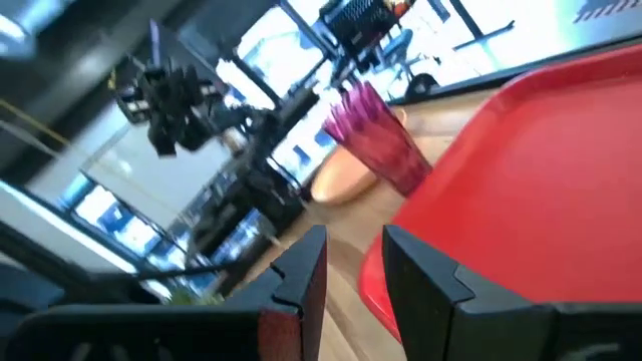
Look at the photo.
1. In the camera view, which side of the cup, left or right, faces away from the gripper?
Right.
2. Is nudging the cup to the right in the camera frame the way to close the gap between it and the gripper?
No.
